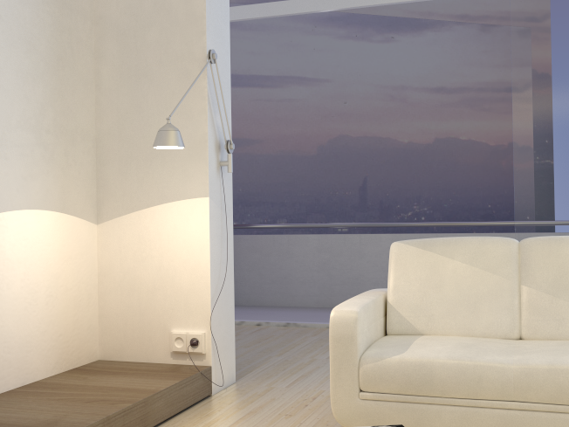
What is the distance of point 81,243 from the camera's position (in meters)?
4.29

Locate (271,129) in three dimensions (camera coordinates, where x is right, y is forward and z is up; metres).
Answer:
(-0.18, 11.21, 1.21)

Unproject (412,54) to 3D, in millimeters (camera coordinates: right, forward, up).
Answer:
(1986, 12091, 2472)

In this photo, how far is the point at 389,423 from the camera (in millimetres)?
3359

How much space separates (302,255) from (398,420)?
462 centimetres

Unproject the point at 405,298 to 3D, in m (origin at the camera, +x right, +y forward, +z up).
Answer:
(0.60, 3.91, -0.42)

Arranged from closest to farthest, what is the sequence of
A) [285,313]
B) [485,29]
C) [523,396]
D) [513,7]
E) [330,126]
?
[523,396] < [513,7] < [285,313] < [330,126] < [485,29]

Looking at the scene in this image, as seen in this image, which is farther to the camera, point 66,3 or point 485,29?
point 485,29

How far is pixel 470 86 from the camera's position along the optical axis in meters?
12.5

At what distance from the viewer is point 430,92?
12.2 metres

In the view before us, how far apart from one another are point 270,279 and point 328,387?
3654 mm

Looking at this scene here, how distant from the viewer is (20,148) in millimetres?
3790

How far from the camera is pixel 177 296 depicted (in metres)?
4.29

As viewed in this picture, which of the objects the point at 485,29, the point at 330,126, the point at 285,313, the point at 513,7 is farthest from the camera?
the point at 485,29

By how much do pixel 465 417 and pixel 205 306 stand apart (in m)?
1.58

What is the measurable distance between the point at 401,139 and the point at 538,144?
5865 mm

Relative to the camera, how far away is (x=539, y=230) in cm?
618

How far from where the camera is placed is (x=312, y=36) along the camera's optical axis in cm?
1146

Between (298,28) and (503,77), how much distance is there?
12.1ft

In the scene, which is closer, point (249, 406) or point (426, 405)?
point (426, 405)

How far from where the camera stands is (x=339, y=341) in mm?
3424

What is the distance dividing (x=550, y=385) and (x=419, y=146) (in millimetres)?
9203

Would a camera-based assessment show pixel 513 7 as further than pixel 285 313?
No
